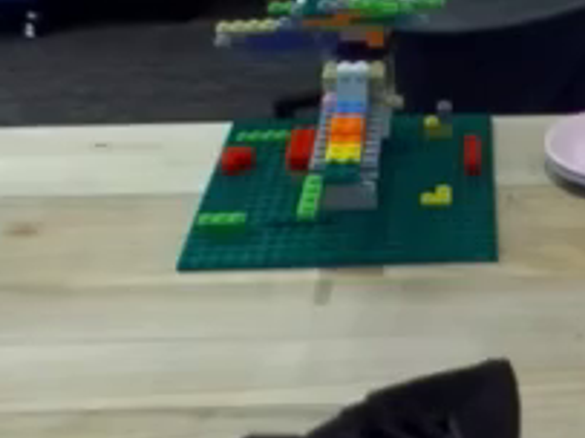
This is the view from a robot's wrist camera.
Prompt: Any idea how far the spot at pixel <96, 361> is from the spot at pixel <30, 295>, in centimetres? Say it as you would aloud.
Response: Seven centimetres.

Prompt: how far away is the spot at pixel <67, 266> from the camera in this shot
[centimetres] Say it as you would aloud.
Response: Fifty-six centimetres.

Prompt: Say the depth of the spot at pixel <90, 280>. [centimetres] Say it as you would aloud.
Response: Fifty-five centimetres.

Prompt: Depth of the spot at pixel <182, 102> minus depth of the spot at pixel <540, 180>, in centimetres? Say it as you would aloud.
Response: Two hundred eight centimetres.

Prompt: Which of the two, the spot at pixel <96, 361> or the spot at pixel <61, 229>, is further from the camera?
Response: The spot at pixel <61, 229>.

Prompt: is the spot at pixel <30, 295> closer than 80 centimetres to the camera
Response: Yep.

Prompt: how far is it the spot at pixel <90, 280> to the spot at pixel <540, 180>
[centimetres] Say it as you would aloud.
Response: Twenty-four centimetres.

